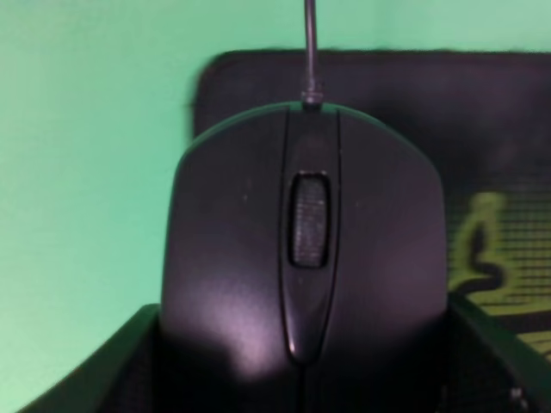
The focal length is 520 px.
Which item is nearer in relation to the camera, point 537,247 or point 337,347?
point 337,347

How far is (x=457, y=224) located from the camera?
0.668 ft

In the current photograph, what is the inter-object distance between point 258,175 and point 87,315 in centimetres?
13.2

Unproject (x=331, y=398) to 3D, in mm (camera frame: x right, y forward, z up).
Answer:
(11, 98, -36)

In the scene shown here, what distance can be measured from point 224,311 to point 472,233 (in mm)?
135

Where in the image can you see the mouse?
(306, 249)

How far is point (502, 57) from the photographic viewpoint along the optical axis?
0.205m

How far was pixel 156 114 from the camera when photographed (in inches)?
8.07

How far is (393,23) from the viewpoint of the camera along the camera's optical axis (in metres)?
0.204

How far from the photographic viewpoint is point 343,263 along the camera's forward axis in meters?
0.101

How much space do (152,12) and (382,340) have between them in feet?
0.521

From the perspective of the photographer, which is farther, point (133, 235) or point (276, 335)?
point (133, 235)

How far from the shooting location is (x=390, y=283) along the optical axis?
10.1cm

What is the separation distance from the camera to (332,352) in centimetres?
9.8

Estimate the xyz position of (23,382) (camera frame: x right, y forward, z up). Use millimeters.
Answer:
(-97, 205, -70)

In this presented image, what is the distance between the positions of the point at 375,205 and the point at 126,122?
131mm

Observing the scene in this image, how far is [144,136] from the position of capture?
0.205 metres
